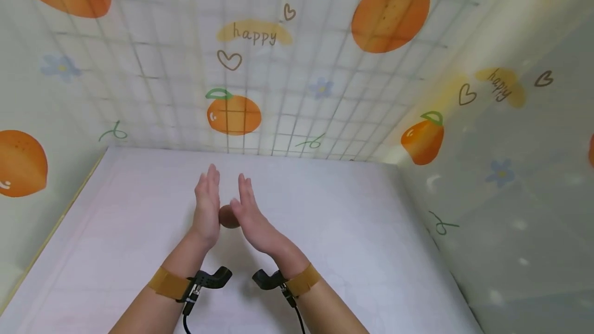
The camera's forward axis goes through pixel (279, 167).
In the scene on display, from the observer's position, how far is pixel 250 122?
69.9cm

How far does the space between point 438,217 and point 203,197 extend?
0.64 m

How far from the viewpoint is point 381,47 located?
516 mm

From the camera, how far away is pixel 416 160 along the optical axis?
0.74 meters

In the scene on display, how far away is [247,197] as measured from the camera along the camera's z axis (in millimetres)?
462

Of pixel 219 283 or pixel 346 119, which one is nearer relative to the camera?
pixel 219 283

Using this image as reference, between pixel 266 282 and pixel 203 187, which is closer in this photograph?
pixel 203 187

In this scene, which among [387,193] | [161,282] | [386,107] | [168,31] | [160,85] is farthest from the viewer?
[387,193]

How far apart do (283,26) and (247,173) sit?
0.45 metres

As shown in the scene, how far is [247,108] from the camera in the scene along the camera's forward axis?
654 mm

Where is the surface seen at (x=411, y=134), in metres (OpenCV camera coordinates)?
(0.430, -0.119, 0.748)

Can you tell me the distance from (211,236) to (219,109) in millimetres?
404

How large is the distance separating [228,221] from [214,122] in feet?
1.21

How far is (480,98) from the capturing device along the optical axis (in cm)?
53.9

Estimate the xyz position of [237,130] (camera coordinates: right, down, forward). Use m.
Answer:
(-0.133, -0.130, 0.728)

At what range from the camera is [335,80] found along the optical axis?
57.9 cm

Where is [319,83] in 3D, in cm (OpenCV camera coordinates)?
(10.1, -23.8, 58.4)

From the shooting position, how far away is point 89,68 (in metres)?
0.56

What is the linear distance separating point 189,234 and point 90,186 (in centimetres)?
47.0

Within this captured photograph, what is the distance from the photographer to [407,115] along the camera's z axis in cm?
67.9

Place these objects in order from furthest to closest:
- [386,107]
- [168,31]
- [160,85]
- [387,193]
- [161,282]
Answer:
[387,193] > [386,107] > [160,85] > [168,31] > [161,282]

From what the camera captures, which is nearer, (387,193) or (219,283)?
(219,283)

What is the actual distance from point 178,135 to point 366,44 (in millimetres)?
598
